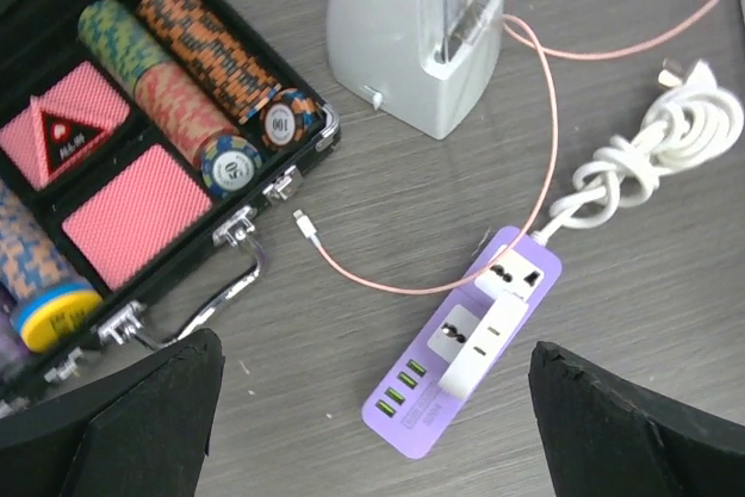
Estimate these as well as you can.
Question: Determine whether a 10 cm forward translation of the gripper leaves the fingertips short of the point level with the white plug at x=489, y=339.
Answer: Nope.

Question: in the photo, which way should the gripper shift sideways to get out of the way of the white plug?
Answer: left

Question: If the purple power strip is moved to line up with the still gripper, must that move be to the right?
Answer: Nope.

Question: In the picture, does the adapter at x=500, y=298 sit to the left or to the right of the jaws of the gripper?
Answer: right

Question: The purple power strip won't move. To reach it, does the adapter go up or down in the image?
Answer: down

